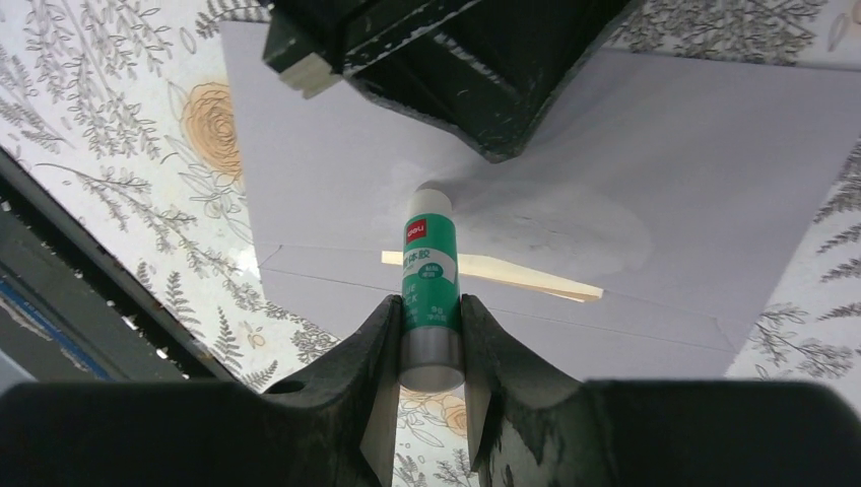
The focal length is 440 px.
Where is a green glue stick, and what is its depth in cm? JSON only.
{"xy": [432, 347], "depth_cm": 12.4}
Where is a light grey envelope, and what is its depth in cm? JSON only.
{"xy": [653, 203], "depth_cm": 16.1}
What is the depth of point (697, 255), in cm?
16.7
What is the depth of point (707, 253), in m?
0.165
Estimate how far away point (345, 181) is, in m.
0.185
